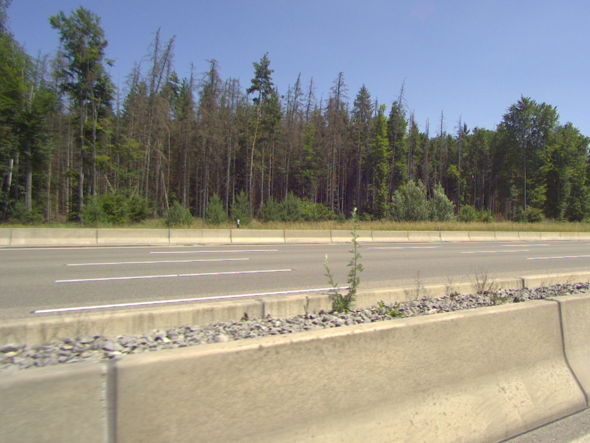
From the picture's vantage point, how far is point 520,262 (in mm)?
15060

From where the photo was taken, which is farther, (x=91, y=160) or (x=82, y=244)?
(x=91, y=160)

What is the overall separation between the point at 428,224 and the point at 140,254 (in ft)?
92.9

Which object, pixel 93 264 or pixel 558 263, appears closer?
pixel 93 264

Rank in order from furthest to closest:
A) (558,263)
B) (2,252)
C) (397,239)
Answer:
(397,239)
(558,263)
(2,252)

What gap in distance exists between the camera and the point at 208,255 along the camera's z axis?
16.0m

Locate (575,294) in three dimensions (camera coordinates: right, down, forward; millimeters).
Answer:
(2657, 666, 3710)

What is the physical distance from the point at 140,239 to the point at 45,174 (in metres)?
41.5

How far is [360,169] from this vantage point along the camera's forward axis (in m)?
69.3

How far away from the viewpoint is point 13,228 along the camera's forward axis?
1072 cm

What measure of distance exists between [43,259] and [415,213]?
154 feet

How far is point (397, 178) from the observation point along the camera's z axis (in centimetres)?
7564

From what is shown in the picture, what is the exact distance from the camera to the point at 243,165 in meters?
64.8

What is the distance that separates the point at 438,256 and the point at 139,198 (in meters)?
36.5

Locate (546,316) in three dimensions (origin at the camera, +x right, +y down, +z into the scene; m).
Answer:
(2.17, 0.79, 3.39)

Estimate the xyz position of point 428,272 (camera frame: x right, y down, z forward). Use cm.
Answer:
(385, 141, 1158)

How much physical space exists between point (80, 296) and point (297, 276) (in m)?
4.94

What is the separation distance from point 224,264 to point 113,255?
484 cm

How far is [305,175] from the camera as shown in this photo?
6308cm

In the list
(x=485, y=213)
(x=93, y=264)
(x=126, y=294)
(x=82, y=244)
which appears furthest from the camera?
(x=485, y=213)

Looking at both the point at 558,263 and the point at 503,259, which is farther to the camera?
the point at 503,259

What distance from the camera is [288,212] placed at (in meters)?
47.0

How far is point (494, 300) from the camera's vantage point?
12.6 feet
